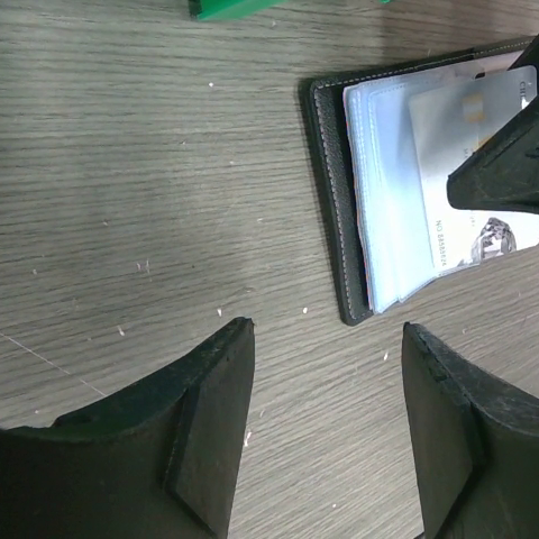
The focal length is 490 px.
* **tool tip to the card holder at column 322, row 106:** 8.7 cm
